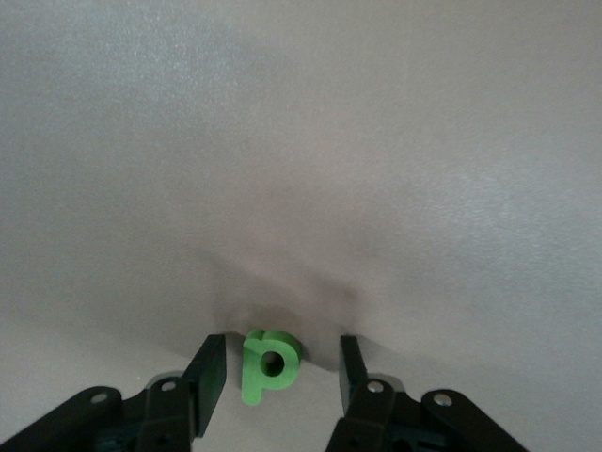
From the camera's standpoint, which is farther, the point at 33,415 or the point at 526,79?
the point at 33,415

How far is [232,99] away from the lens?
0.138 m

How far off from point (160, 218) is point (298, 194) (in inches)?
2.28

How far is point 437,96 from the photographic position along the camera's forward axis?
134 mm

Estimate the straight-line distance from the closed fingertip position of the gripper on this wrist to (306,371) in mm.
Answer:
12

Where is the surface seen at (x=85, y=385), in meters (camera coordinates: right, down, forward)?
(-0.102, 0.072, 0.168)

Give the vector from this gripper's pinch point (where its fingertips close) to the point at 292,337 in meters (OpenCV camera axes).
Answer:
(0.005, -0.016, -0.009)

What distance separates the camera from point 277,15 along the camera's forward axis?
0.431 ft

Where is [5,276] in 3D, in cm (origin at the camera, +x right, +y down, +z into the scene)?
(-13.1, 2.0, 15.8)

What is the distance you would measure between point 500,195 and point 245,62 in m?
0.110

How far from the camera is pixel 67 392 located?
0.554 feet

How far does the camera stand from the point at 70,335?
163 mm

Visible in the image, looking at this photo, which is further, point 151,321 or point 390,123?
point 151,321

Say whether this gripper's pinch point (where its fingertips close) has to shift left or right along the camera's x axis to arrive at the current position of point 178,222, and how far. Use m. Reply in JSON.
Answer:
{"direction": "left", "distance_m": 0.041}

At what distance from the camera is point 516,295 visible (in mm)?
148

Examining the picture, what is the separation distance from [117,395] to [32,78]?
0.404 feet

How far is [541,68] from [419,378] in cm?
13.0

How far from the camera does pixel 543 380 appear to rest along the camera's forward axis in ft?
0.508

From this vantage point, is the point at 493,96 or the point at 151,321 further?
the point at 151,321

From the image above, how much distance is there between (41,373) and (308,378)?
0.124 m

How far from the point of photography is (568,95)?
131 millimetres

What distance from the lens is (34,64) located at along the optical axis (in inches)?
5.49

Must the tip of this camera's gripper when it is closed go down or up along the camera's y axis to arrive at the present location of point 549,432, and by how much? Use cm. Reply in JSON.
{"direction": "down", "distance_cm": 2.7}

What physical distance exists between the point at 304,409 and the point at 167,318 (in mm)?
73

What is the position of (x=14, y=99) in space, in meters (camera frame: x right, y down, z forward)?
(-0.114, -0.051, 0.143)
